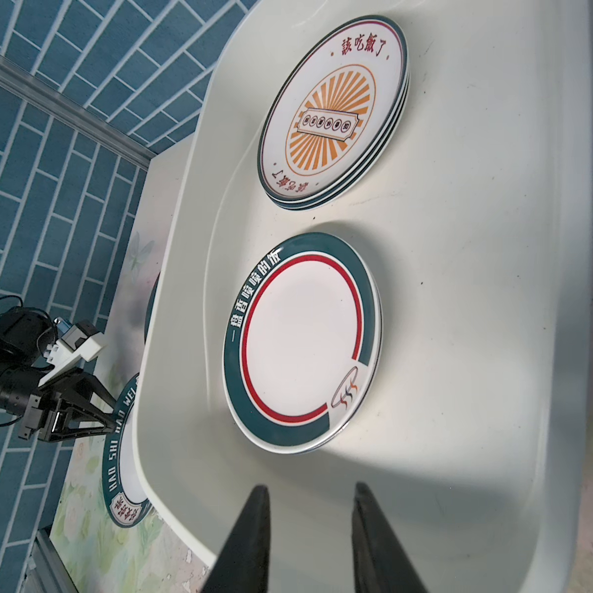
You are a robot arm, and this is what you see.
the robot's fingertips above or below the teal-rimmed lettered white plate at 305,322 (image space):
below
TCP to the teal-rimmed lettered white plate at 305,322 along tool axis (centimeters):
20.1
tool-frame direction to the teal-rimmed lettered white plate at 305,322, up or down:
down
